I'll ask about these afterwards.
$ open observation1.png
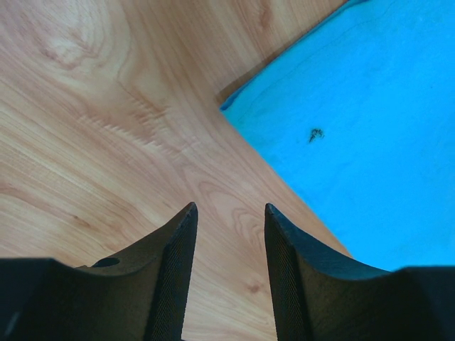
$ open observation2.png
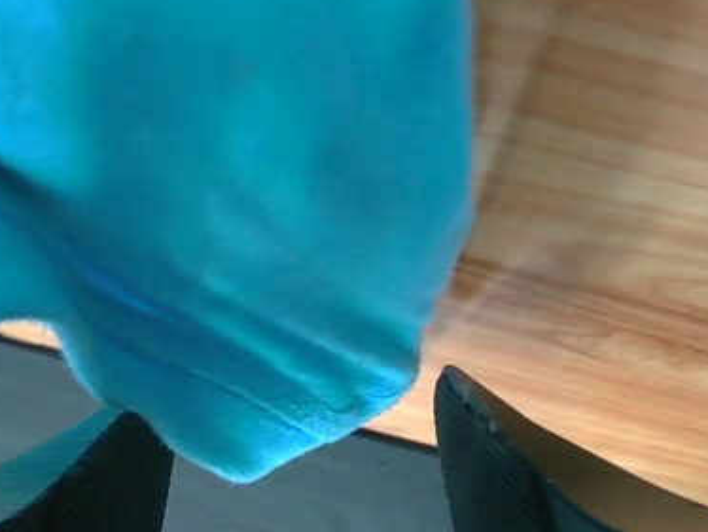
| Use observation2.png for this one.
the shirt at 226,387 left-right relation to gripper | left |
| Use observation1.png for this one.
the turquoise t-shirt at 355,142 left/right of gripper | right |
